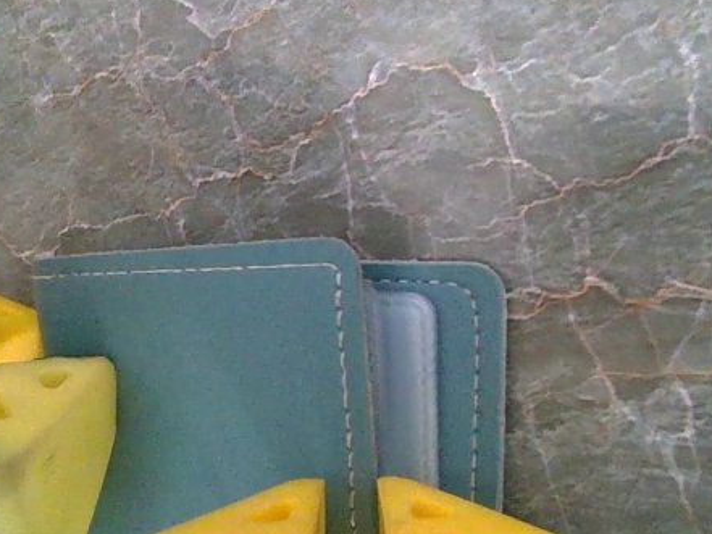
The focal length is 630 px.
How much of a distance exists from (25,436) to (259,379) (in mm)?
33

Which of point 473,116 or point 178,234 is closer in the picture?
point 473,116

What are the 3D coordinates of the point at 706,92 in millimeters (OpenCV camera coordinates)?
(45, -22, 81)

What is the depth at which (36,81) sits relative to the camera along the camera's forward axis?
0.404ft

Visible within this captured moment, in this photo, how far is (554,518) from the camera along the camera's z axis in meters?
0.095

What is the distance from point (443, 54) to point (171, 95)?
0.161 feet

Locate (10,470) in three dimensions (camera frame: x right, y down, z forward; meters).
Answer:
(-0.044, 0.026, 0.079)

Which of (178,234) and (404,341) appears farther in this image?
(178,234)

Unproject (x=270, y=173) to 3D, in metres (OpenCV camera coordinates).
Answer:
(-0.014, -0.016, 0.106)

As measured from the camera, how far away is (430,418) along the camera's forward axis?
9.5 centimetres

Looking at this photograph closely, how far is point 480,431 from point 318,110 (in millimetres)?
56

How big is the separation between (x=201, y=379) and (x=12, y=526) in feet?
0.109

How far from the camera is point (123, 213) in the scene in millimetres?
119

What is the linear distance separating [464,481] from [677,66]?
65 mm

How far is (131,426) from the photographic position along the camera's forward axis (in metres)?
0.111

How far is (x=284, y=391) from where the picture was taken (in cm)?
9.6

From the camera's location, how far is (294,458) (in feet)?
0.317

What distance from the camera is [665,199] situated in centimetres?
8.4

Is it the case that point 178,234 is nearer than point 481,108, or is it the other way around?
point 481,108

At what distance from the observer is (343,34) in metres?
0.098
